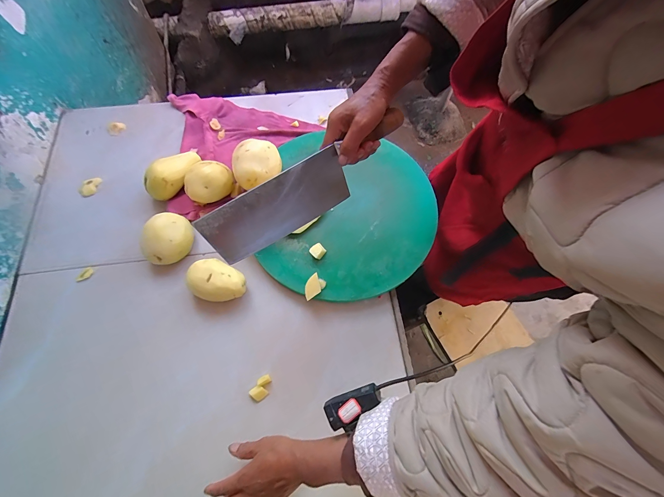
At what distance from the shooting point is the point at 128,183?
0.705 meters

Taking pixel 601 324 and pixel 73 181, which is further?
pixel 73 181

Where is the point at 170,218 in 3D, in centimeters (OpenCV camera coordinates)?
(-32.2, -5.9, 59.1)

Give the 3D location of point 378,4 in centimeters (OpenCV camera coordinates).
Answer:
(23.3, -121.6, 147.0)

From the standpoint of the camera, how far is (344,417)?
359 millimetres

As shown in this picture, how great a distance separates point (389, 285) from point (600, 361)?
40.7 centimetres

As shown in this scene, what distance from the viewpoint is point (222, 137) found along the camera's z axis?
739 mm

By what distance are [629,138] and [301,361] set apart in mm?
525

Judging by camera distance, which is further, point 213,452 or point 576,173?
point 213,452

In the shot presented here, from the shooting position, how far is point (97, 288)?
1.945ft

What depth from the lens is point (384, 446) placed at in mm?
307

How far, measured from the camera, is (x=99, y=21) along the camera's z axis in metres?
0.963

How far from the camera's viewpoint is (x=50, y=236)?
61.9cm

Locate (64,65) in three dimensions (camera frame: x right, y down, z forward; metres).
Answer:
(-0.719, -0.491, 0.793)

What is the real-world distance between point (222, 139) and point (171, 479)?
2.274 feet

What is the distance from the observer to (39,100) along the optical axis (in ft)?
2.304

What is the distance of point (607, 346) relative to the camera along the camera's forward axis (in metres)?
0.171

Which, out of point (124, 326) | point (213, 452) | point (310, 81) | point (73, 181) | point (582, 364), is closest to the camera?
point (582, 364)

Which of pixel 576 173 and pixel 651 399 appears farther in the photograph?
pixel 576 173

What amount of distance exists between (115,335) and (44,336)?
130 millimetres

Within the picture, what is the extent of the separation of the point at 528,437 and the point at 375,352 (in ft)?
1.204

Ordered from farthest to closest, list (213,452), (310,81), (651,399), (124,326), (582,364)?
1. (310,81)
2. (124,326)
3. (213,452)
4. (582,364)
5. (651,399)

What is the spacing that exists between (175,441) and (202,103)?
2.463ft
